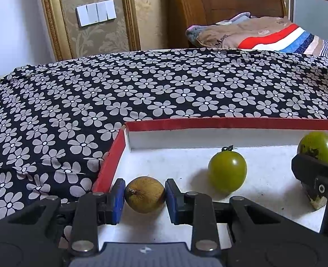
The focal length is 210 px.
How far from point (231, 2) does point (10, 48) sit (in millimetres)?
1360

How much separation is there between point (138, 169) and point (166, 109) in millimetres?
114

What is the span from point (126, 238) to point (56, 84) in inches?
14.11

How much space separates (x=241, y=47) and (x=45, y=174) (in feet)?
2.974

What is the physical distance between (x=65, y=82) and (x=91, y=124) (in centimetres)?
18.4

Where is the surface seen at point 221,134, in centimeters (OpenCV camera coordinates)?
(5.8, 0.1, 20.7)

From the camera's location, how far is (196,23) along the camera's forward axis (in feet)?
3.391

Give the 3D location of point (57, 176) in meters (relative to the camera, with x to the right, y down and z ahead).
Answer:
(-0.106, 0.043, 0.188)

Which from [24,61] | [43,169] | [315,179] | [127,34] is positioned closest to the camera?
[315,179]

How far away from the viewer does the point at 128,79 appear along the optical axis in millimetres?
375

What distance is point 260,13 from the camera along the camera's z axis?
1.488 m

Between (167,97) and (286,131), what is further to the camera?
(167,97)

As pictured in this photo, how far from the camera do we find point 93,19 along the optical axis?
0.757 metres

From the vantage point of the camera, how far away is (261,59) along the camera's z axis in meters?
0.429

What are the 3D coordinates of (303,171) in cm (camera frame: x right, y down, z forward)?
(9.7, 2.6, 12.1)

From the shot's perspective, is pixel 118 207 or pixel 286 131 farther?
pixel 286 131

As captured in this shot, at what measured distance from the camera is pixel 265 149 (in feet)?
0.690

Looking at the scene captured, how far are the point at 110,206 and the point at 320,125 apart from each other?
0.236 meters

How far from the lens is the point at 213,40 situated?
2.970ft

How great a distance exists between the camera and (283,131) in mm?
203

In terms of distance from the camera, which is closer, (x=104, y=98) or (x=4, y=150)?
(x=4, y=150)

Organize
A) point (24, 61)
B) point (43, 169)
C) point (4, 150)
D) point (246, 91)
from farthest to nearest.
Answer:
point (24, 61) → point (246, 91) → point (4, 150) → point (43, 169)

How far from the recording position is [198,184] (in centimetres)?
18.5
